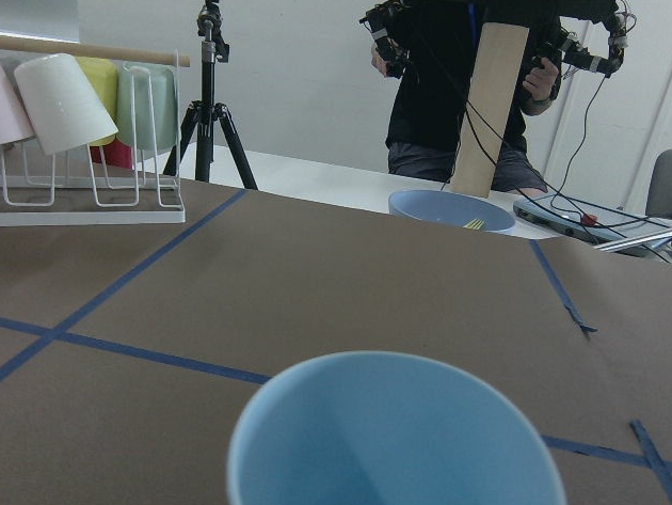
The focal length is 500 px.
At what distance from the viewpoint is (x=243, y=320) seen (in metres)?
0.388

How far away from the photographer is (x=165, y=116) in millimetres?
557

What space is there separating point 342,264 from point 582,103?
2272mm

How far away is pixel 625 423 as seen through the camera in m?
0.331

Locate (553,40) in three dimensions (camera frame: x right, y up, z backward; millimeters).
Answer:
(556, 544, -1272)

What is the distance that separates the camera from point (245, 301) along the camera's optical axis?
0.417 m

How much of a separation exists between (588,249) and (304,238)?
376mm

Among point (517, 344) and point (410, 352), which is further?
point (517, 344)

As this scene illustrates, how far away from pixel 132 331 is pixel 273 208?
1.040 feet

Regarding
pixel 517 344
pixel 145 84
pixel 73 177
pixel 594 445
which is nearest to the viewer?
pixel 594 445

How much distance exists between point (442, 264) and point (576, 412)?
9.33 inches

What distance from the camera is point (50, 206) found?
0.540 meters

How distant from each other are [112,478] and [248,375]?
4.13 inches

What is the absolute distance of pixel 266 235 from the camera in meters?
0.558

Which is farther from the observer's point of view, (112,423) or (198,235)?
(198,235)

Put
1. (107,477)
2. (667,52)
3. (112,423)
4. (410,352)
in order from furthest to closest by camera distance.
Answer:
(667,52) → (410,352) → (112,423) → (107,477)

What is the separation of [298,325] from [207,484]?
16.2 centimetres

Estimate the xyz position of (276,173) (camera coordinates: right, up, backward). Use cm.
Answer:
(-14.4, 19.2, -120.7)

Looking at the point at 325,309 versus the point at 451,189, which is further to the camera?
the point at 451,189

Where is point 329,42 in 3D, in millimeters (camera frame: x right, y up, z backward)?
(-33, 1007, -2383)

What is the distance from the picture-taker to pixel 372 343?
38.3 cm

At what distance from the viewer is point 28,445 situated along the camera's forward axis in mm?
253

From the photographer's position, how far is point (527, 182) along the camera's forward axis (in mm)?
1379
